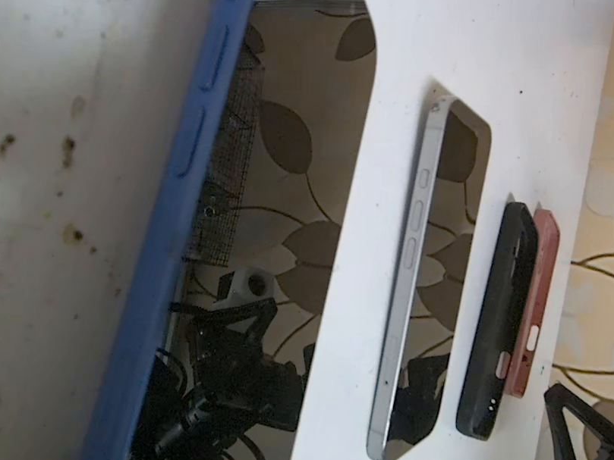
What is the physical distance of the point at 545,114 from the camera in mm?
431

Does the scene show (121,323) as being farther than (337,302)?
No

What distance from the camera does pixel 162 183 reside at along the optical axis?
0.10m

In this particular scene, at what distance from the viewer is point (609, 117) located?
80.5 centimetres

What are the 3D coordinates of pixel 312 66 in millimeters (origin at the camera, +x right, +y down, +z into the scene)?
(1, -39, 127)

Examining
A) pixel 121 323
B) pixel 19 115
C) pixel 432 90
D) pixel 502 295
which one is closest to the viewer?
pixel 19 115

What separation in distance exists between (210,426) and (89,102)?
71 millimetres

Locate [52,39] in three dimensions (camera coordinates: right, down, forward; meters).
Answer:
(-0.041, -0.029, 0.077)

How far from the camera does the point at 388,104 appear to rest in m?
0.18

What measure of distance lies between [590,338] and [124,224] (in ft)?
2.66

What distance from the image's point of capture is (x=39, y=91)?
0.08m

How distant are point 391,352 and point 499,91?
173 millimetres

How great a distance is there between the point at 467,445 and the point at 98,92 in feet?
1.19

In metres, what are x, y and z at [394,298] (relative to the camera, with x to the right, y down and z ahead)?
(0.035, 0.026, 0.217)

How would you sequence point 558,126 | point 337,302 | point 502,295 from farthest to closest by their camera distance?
1. point 558,126
2. point 502,295
3. point 337,302

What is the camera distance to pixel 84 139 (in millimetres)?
85

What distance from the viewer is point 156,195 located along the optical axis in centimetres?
10.1

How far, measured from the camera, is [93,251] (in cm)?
9.0

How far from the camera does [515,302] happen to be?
407mm

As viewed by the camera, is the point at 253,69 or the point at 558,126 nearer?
the point at 253,69

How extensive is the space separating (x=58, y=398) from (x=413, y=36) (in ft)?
0.54

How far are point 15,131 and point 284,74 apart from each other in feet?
0.21

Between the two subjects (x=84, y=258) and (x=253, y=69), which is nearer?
(x=84, y=258)
